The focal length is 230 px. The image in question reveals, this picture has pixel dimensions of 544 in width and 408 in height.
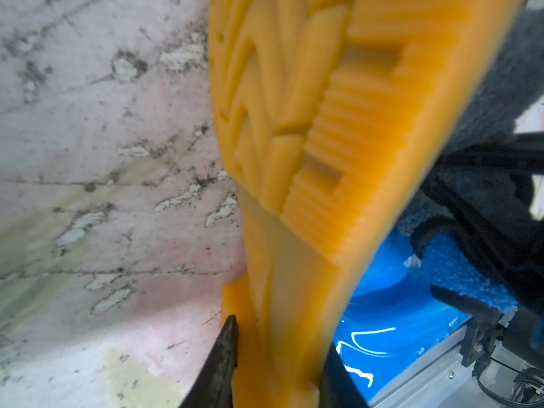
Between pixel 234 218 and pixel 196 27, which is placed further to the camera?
pixel 234 218

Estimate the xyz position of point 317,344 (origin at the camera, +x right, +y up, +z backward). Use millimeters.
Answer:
(12, -36, -63)

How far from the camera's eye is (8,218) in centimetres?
7.4

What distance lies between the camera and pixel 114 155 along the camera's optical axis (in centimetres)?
8.2

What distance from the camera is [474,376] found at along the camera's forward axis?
35.5cm

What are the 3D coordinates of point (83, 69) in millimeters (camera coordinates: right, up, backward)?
(-60, 40, -72)

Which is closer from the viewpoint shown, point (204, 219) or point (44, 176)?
point (44, 176)

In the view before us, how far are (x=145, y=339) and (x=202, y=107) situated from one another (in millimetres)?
100

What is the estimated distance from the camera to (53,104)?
7.1cm

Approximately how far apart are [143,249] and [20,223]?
0.037m

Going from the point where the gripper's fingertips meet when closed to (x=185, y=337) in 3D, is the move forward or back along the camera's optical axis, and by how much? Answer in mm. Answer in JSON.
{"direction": "forward", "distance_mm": 20}

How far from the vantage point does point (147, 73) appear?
0.259 ft

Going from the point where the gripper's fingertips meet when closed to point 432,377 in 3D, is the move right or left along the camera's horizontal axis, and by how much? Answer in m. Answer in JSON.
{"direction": "right", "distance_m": 0.194}

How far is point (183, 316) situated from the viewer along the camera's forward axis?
112mm

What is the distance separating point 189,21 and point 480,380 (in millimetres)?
567

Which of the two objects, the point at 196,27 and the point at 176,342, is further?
the point at 176,342

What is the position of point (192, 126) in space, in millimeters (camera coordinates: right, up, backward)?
(-31, 29, -90)

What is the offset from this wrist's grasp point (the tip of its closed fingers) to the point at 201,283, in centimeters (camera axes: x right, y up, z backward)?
(-3.5, 1.3, -1.5)

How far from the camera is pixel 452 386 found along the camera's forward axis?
1.058 ft

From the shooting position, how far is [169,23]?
0.255 ft

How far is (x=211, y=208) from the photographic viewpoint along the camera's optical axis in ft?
0.338

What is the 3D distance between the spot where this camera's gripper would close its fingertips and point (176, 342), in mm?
53

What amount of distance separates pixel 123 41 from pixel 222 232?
75 millimetres

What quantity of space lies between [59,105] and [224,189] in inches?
2.35

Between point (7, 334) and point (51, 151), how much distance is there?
0.212ft
